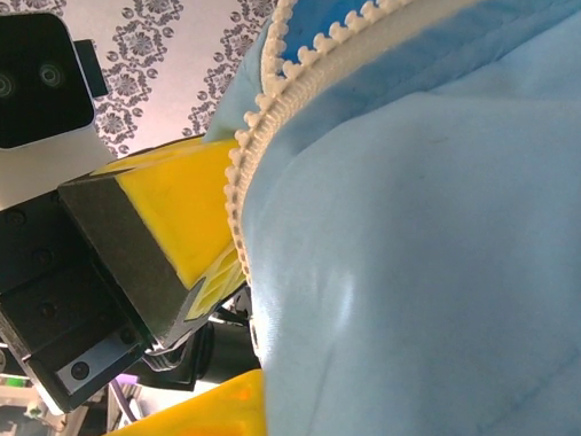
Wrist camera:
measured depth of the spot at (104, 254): 12.5 centimeters
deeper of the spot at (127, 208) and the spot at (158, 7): the spot at (158, 7)
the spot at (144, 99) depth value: 64.1 centimeters
